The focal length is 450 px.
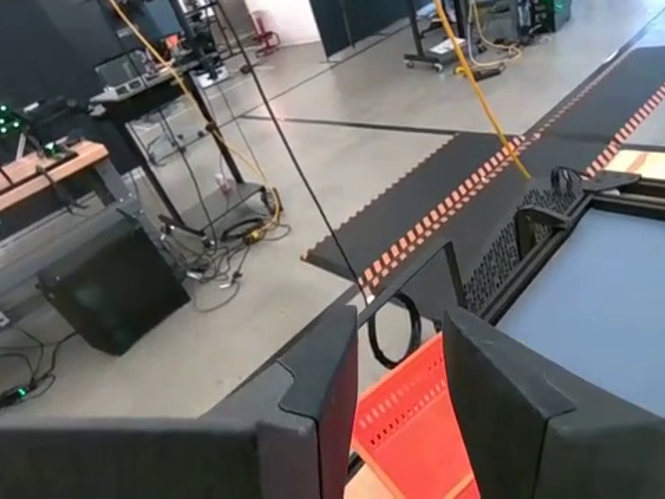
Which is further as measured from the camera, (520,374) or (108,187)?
(108,187)

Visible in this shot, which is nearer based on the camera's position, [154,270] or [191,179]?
[154,270]

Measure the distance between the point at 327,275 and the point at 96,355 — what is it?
1215 millimetres

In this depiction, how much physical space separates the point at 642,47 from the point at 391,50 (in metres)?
2.715

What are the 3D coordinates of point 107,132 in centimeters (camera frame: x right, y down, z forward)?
(-135.5, -70.7, 279.3)

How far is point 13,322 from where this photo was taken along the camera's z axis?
2.334m

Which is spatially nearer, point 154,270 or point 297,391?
point 297,391

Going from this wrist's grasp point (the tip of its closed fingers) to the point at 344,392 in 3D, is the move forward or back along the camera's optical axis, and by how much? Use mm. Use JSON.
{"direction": "back", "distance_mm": 30}

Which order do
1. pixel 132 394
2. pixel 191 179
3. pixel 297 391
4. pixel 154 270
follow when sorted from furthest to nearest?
pixel 191 179 → pixel 154 270 → pixel 132 394 → pixel 297 391

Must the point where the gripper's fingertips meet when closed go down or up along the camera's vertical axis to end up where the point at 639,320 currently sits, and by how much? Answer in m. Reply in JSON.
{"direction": "down", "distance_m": 0.057}

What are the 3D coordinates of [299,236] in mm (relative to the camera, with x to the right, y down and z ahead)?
(-179, -74, 2554)

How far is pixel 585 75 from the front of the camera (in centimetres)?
314.8

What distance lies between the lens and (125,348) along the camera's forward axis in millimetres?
2209

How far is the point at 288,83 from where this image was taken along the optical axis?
5.329m

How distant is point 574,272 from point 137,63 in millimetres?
2445

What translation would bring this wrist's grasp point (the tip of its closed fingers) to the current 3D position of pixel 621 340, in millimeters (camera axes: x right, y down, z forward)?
(286, 75, 338)

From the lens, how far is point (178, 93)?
2.498 meters

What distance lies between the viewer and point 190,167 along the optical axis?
3.618 metres

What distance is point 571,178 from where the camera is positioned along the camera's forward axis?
1161mm

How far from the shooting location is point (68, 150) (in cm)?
222.4

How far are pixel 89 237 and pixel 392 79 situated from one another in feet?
10.630

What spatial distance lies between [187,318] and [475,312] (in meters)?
1.970

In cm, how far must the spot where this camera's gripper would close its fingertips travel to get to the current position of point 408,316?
164.1

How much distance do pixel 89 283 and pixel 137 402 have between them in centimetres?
57.7

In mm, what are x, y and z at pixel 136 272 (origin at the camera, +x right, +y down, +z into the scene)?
(-928, 109, 2189)

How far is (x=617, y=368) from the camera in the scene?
0.425 m

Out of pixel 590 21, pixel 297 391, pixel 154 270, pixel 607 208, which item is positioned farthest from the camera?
pixel 590 21
